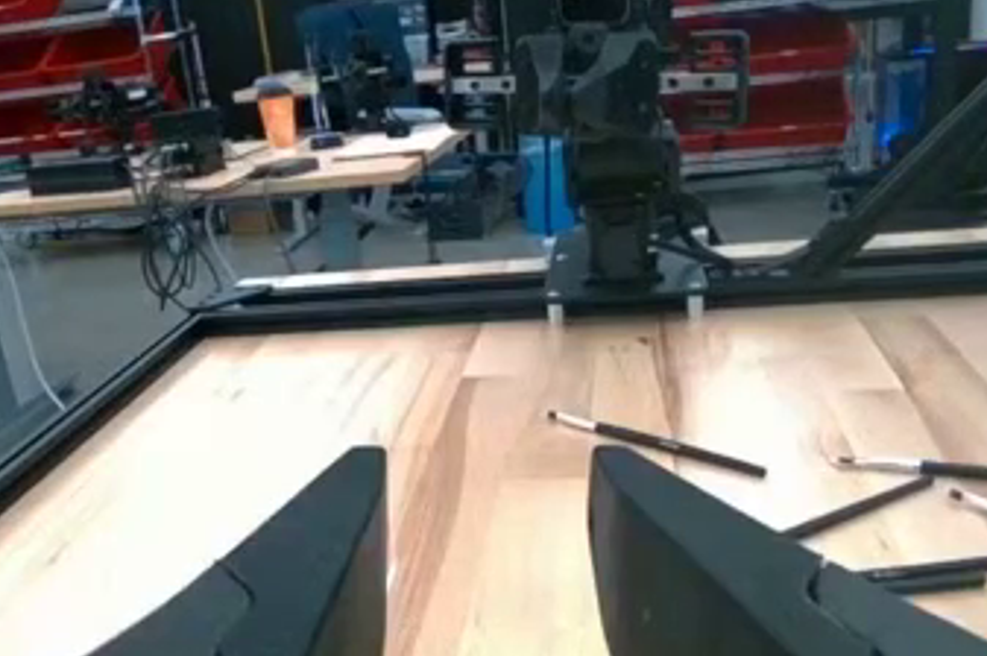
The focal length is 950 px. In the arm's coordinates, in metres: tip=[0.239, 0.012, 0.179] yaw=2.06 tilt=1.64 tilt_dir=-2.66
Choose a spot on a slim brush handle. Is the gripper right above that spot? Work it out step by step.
Slim brush handle: pixel (956, 470)
Where the gripper would land: below the picture
Gap right in the picture ≈ 0.243 m
Gap up in the picture ≈ 0.329 m
Picture right, in the arm's axes = (cos(yaw), sin(yaw)) = (cos(2.06), sin(2.06)) = (-0.470, 0.883)
Picture up, in the arm's axes = (-sin(yaw), cos(yaw)) = (-0.883, -0.470)
Move = gap right × picture right + gap up × picture up = 0.243 × (-0.470, 0.883) + 0.329 × (-0.883, -0.470) = (-0.405, 0.060) m
Target = tip + move = (0.239, 0.012) + (-0.405, 0.060) = (-0.166, 0.072) m
Length of the move = √((-0.405)² + 0.060²) = 0.409 m
Lined up (within 0.02 m)? 0.409 ≥ 0.02, so no
